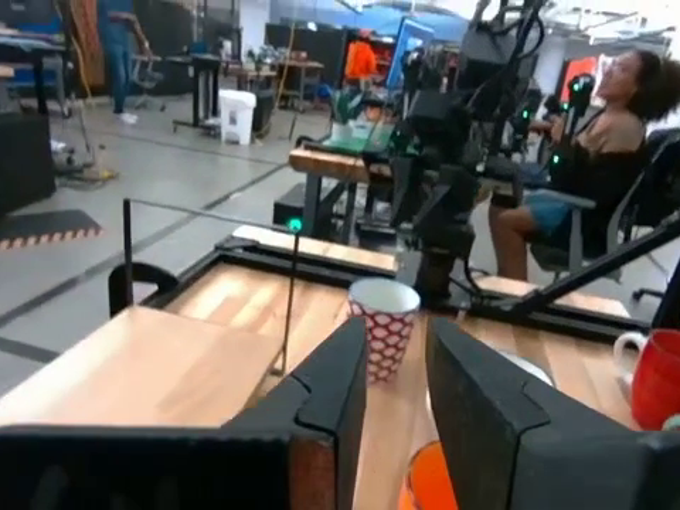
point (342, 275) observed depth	0.78 meters
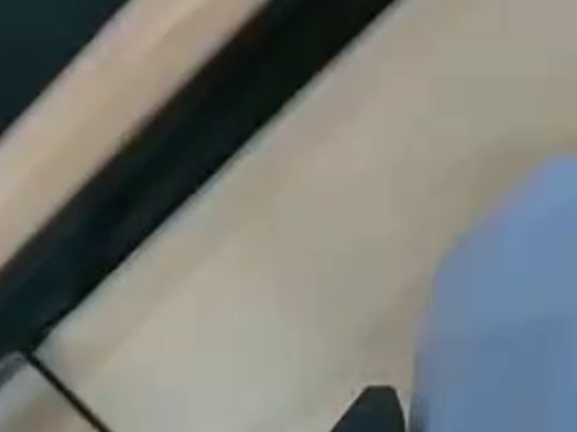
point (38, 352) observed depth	0.17 meters
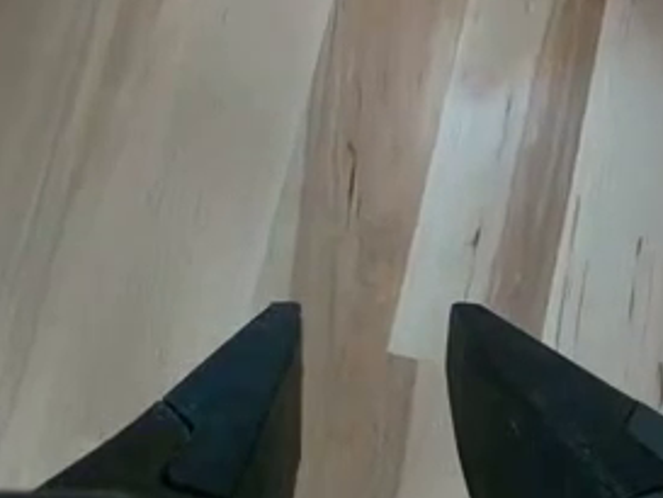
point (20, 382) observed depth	0.24 meters
